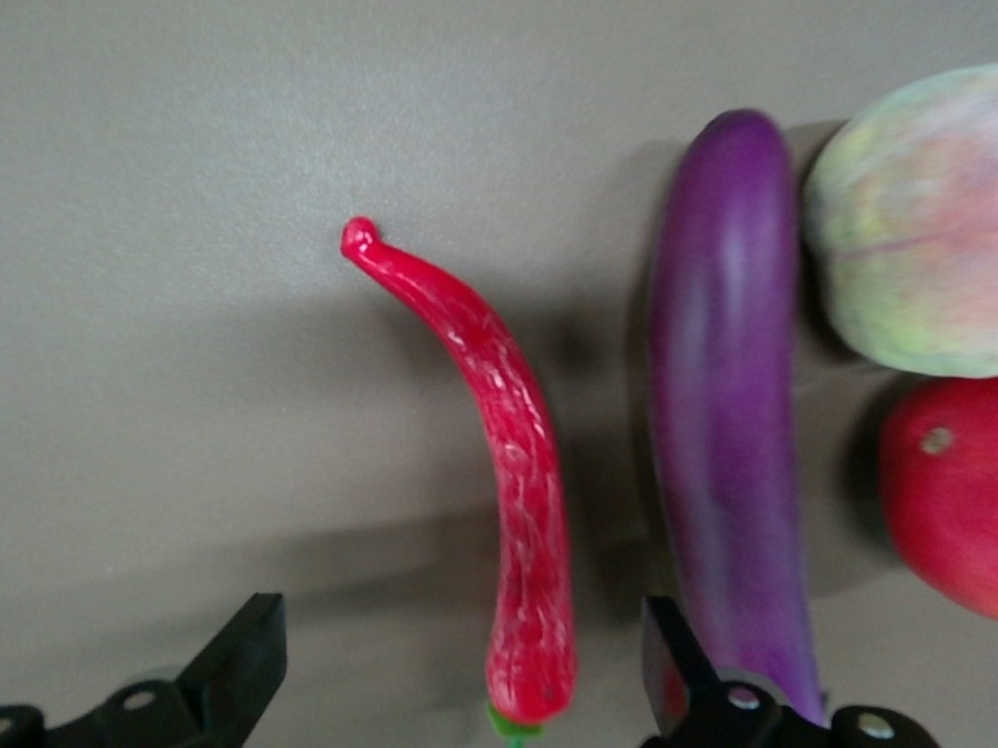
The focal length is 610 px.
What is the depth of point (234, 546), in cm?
18.5
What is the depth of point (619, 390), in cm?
19.1
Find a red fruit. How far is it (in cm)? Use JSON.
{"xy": [941, 435], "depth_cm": 16.5}
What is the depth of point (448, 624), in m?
0.20
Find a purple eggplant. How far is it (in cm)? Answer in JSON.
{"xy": [725, 256], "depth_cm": 15.1}
